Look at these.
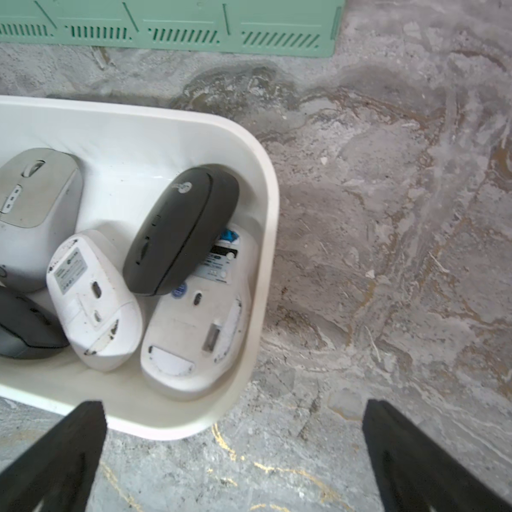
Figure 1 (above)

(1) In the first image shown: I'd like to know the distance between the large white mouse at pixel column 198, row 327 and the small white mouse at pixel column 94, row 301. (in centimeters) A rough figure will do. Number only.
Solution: 7
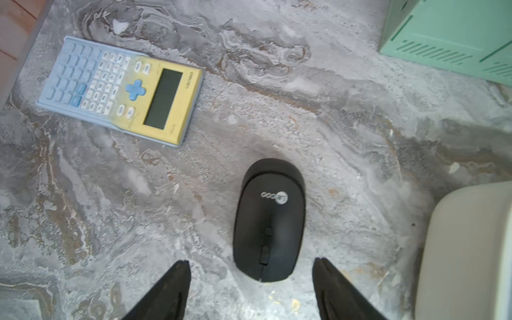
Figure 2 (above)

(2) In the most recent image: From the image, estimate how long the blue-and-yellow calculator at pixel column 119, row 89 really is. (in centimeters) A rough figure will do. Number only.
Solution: 16
